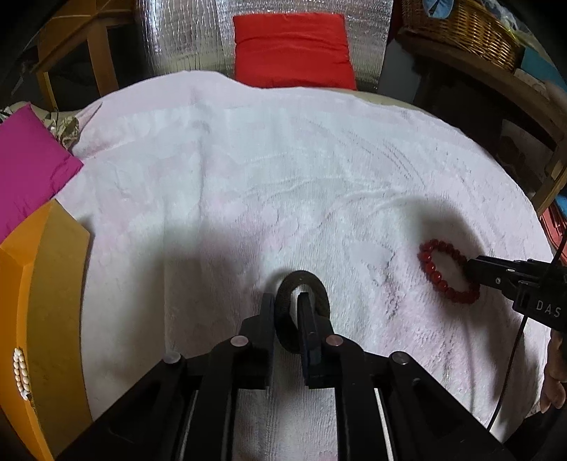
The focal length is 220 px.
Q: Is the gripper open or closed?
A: The gripper is nearly closed, with a small gap between its fingers.
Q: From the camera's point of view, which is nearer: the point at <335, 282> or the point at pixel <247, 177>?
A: the point at <335, 282>
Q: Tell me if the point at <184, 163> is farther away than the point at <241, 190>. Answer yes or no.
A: yes
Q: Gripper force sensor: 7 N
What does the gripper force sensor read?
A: The gripper force sensor reads 7 N.
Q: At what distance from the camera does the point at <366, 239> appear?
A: 6.6 in
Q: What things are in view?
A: Beaded bracelets, cushions, yellow box, basket, white cloth
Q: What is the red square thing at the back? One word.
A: Cushion
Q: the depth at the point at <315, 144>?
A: 9.9 in
